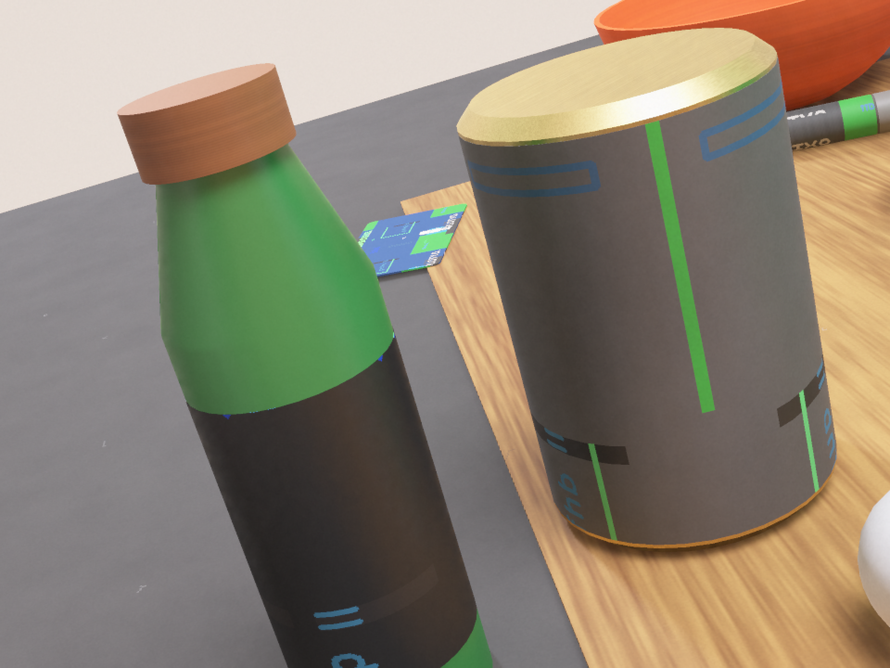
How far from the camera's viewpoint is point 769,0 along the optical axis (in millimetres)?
688

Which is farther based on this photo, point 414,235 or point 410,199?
point 410,199

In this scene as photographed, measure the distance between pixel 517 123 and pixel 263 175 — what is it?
0.063 metres

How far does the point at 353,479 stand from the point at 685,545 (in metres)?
0.093

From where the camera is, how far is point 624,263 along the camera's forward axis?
24.8 centimetres

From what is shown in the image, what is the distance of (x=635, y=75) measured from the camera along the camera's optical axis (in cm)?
25.6

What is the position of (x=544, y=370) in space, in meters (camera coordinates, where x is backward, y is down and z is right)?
(-0.274, 0.009, 0.023)

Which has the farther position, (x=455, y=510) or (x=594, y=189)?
(x=455, y=510)

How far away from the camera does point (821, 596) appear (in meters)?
0.253

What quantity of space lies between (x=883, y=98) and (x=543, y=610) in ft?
1.124

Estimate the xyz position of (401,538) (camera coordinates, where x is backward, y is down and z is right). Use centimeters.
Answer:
(-23.2, 4.0, -0.9)

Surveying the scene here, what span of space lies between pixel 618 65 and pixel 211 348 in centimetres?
12.0

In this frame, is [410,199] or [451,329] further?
[410,199]

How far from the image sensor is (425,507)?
0.776 ft

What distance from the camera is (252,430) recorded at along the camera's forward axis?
218 millimetres

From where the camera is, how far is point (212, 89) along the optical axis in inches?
8.16

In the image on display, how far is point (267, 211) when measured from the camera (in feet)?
0.689
